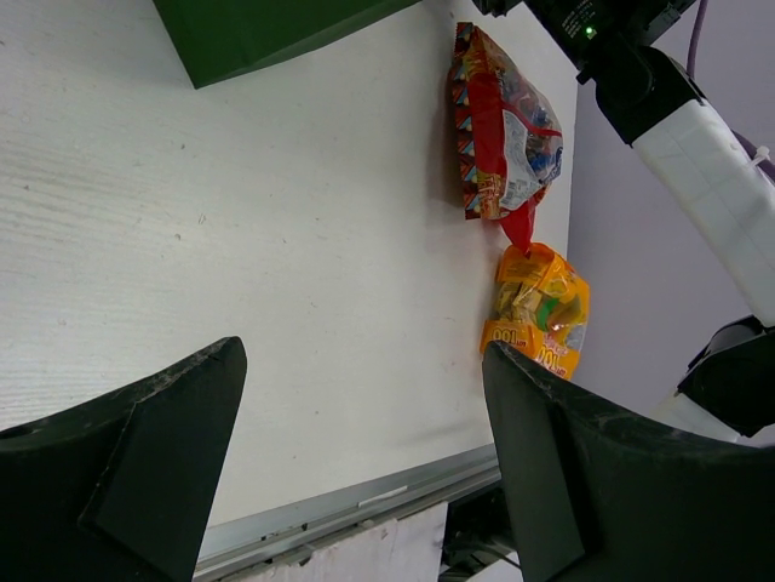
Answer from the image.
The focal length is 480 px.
How far does the camera sit from the large red bag near <503, 127> in cm?
Answer: About 46.1 cm
Exercise: find the lateral displacement from the fingertips to the large red bag near <503, 127>. In cm, please.
Answer: 12.4 cm to the right
